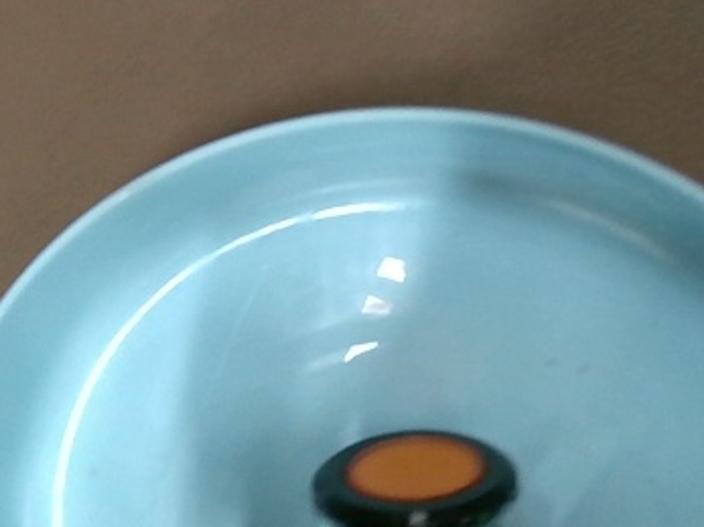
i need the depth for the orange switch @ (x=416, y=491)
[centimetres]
Approx. 12.4 centimetres
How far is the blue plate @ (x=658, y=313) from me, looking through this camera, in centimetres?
Approx. 12.7 centimetres
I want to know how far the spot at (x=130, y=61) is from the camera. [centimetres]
Approx. 15.1 centimetres
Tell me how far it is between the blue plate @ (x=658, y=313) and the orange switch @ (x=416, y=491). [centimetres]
Approx. 5.0 centimetres
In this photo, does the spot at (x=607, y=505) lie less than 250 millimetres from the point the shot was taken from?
Yep
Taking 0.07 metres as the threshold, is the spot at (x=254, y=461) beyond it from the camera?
Yep
